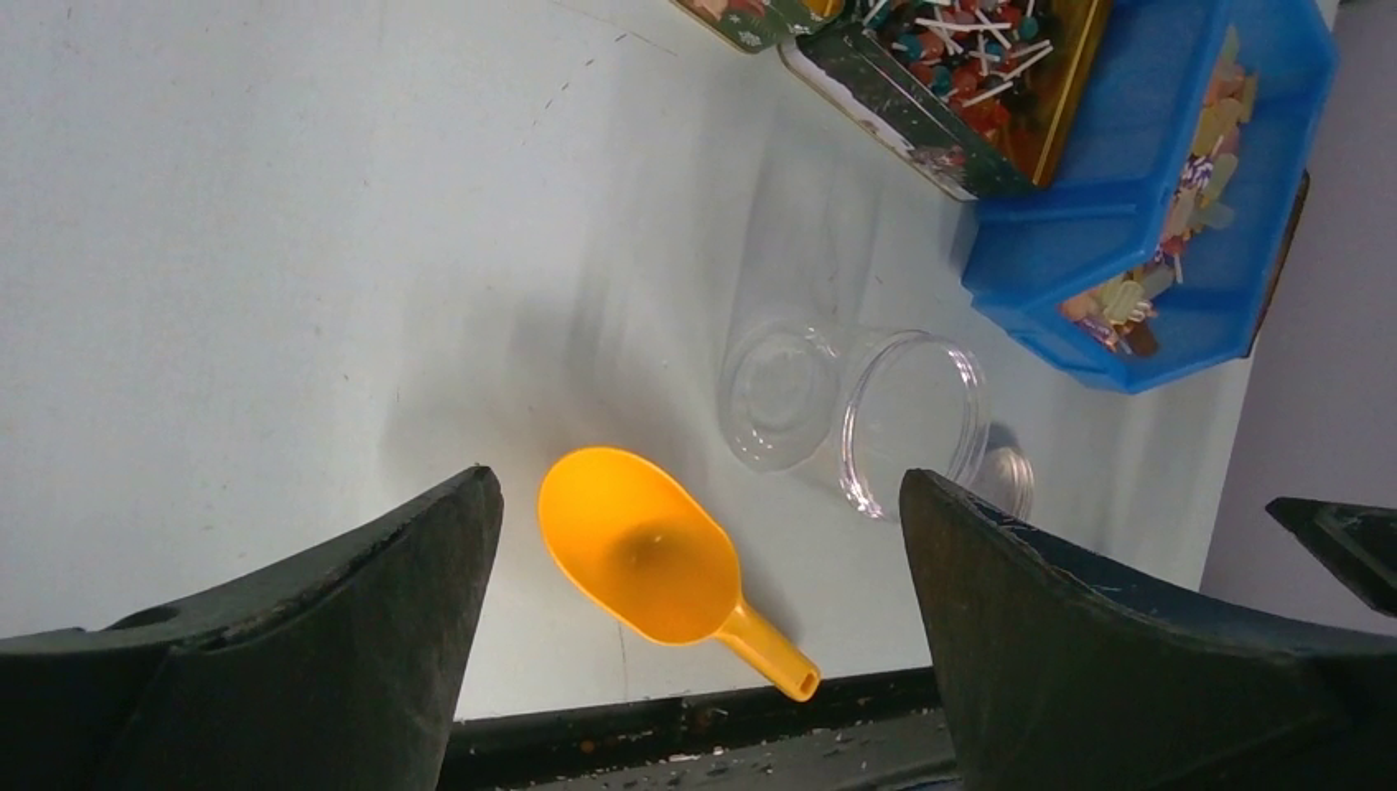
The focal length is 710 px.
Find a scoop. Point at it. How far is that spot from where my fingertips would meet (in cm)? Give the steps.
Where the fingertips would meet: at (691, 481), depth ≈ 14.9 cm
Scoop: at (643, 551), depth ≈ 34.1 cm
Ahead = object depth − fingertip depth = 34.1 − 14.9 = 19.2 cm
Right of the fingertips ≈ -2.7 cm
Down from the fingertips ≈ 5.6 cm
Total distance = √(ahead² + right² + down²) = √(19.2² + (-2.7)² + 5.6²) = 20.2 cm
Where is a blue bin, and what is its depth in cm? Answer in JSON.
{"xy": [1069, 234], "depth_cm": 39.0}
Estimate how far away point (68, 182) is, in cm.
21.5
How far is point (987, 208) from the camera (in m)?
0.435
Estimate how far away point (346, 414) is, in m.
0.267
